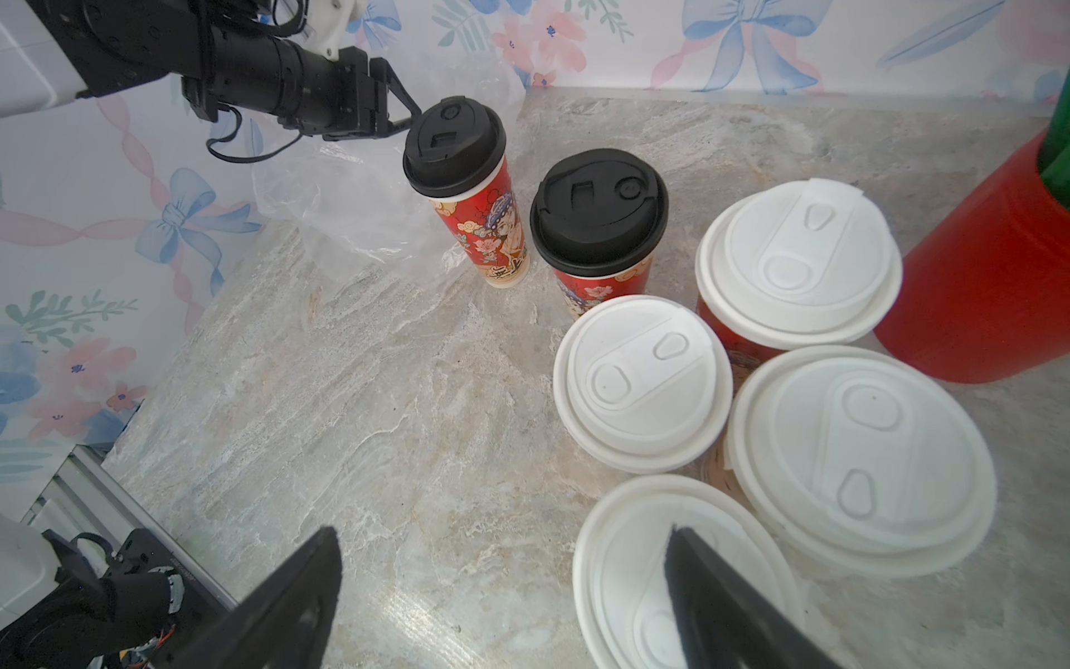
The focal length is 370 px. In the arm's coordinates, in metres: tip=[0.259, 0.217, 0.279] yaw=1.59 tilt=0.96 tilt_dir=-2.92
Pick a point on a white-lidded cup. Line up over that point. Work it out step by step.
White-lidded cup: pixel (860, 461)
Going straight down, the gripper lands at: (595, 543)
Gap right in the image ≈ 0.122 m
Gap up in the image ≈ 0.030 m
Image right, in the arm's axes = (cos(yaw), sin(yaw)) = (cos(1.59), sin(1.59)) = (-0.019, 1.000)
Image up, in the arm's axes = (-sin(yaw), cos(yaw)) = (-1.000, -0.019)
Move = gap right × image right + gap up × image up = 0.122 × (-0.019, 1.000) + 0.030 × (-1.000, -0.019) = (-0.032, 0.121) m
New position = tip + move = (0.259, 0.217) + (-0.032, 0.121) = (0.227, 0.338) m
Length of the move = √((-0.032)² + 0.121²) = 0.125 m
Already lined up (within 0.02 m)? 0.125 ≥ 0.02, so no
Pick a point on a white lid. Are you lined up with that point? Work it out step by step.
White lid: pixel (641, 365)
Going straight down, the gripper lands at: (595, 543)
Gap right in the image ≈ 0.043 m
Gap up in the image ≈ 0.076 m
Image right, in the arm's axes = (cos(yaw), sin(yaw)) = (cos(1.59), sin(1.59)) = (-0.019, 1.000)
Image up, in the arm's axes = (-sin(yaw), cos(yaw)) = (-1.000, -0.019)
Move = gap right × image right + gap up × image up = 0.043 × (-0.019, 1.000) + 0.076 × (-1.000, -0.019) = (-0.077, 0.042) m
New position = tip + move = (0.259, 0.217) + (-0.077, 0.042) = (0.182, 0.259) m
Length of the move = √((-0.077)² + 0.042²) = 0.088 m
Lined up (within 0.02 m)? 0.088 ≥ 0.02, so no
